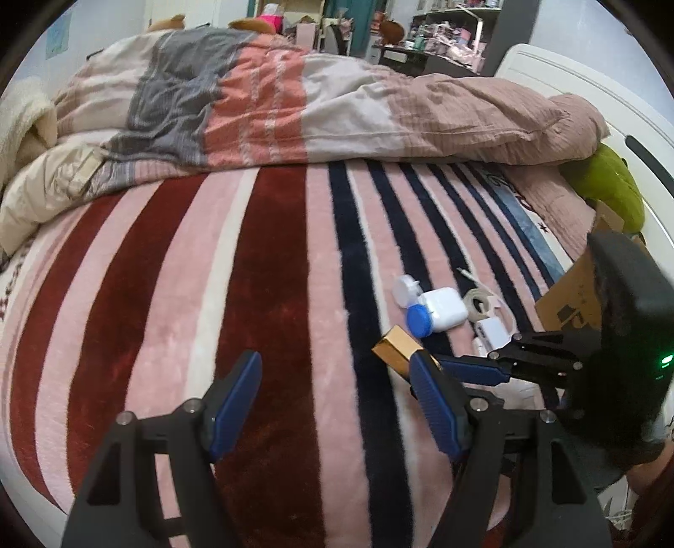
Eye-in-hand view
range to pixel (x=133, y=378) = 14.7 cm
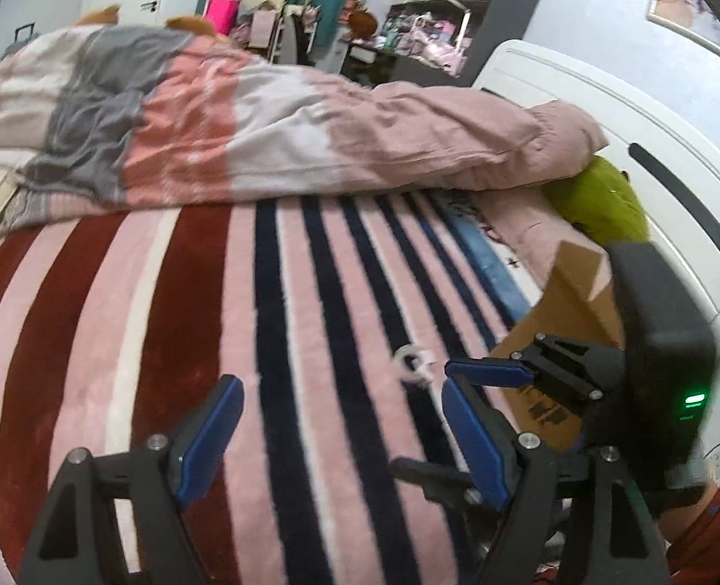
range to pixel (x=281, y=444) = 21.2 cm
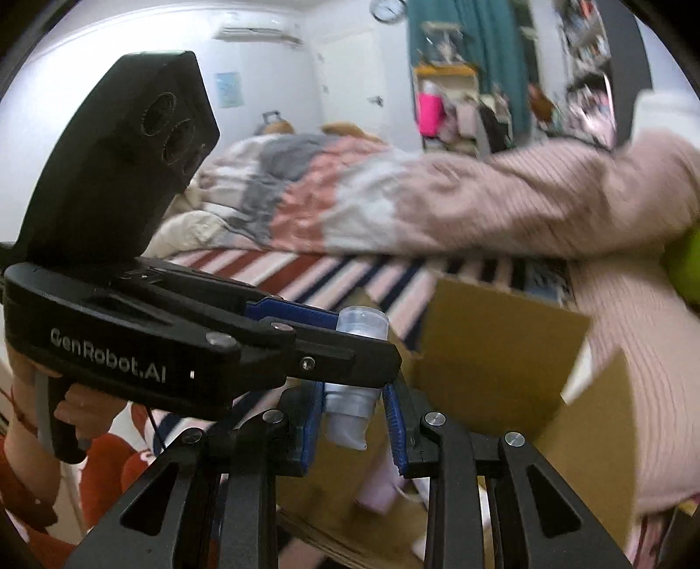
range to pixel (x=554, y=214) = 31.0 cm
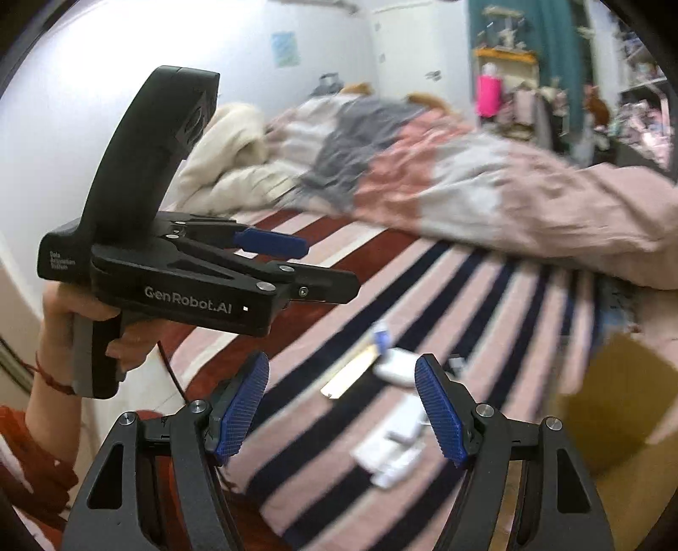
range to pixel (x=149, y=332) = 12.6 cm
